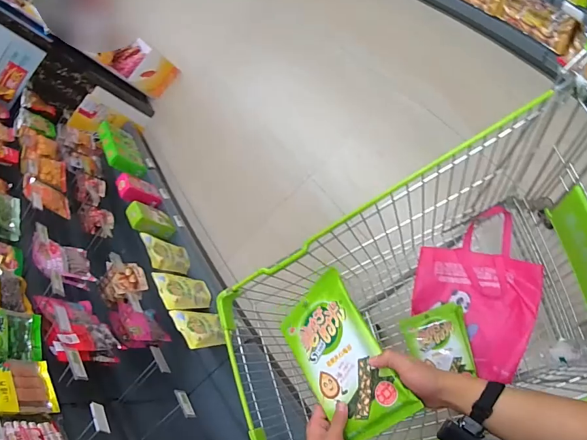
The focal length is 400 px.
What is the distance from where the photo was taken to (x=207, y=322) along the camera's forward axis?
151.1cm

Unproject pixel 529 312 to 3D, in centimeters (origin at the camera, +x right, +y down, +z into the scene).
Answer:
(58.3, 22.9, 85.3)

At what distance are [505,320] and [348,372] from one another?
56.5 cm

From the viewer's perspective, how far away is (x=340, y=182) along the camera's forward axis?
1908 mm

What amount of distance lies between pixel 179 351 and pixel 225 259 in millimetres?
467

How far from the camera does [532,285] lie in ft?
2.854

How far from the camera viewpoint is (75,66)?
1969 mm

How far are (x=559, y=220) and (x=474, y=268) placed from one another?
0.896 feet

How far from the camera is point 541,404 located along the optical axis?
1.231 ft

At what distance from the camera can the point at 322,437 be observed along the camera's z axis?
484mm

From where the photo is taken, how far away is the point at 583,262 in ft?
2.180

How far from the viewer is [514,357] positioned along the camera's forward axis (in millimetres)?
823

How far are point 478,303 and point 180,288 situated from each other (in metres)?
1.122

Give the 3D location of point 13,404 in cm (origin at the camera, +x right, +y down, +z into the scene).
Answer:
(-67.7, 42.4, 70.3)

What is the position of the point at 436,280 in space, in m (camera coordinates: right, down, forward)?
(0.368, 0.156, 0.986)

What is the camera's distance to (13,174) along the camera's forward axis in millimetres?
1407
